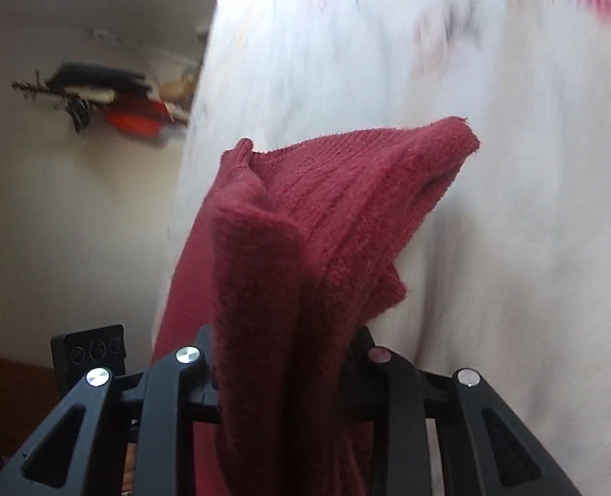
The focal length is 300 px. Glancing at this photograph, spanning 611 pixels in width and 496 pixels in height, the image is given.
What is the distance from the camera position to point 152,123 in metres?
1.919

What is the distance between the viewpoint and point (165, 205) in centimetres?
223.4

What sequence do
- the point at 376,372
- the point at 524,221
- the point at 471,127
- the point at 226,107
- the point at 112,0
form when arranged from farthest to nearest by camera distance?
the point at 112,0, the point at 226,107, the point at 471,127, the point at 524,221, the point at 376,372

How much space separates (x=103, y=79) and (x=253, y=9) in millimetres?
1506

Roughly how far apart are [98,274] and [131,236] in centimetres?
41.3

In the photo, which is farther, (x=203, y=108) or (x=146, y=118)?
(x=146, y=118)

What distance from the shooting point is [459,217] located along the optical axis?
0.172 meters

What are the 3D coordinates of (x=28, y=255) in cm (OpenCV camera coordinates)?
(-211.4, 10.8, 158.0)

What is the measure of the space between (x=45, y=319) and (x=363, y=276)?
266.9 centimetres

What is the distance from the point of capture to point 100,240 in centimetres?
195.3

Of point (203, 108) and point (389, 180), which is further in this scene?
point (203, 108)

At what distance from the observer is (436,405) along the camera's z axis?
0.072m

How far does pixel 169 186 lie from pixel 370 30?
2.305 meters

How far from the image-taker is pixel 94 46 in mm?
1641

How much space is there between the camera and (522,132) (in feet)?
0.454

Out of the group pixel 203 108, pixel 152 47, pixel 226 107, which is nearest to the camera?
pixel 226 107

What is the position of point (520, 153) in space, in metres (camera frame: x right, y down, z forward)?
(0.131, -0.053, 0.141)

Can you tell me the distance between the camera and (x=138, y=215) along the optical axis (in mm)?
2113

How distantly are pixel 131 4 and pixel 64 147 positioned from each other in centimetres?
126.2

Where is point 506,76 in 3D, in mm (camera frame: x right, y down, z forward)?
(138, -110, 144)

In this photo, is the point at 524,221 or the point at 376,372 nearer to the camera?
the point at 376,372

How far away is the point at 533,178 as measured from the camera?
0.134 m

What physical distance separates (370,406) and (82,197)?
8.188 ft
